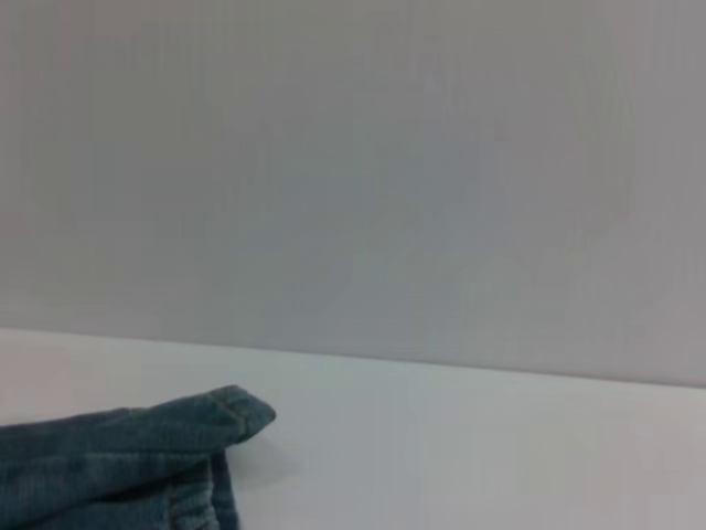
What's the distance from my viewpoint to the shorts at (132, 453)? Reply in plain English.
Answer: About 31.5 cm.
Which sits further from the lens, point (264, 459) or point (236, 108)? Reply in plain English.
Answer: The farther one is point (236, 108).
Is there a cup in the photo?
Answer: No, there is no cup in view.
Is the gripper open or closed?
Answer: It can't be told, because no part of the gripper is visible in the photo.
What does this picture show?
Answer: A folded or bunched blue denim garment lies at the lower left on a plain white surface, with a plain grey wall or panel behind it.
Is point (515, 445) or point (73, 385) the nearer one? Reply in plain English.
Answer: Point (515, 445) is closer.
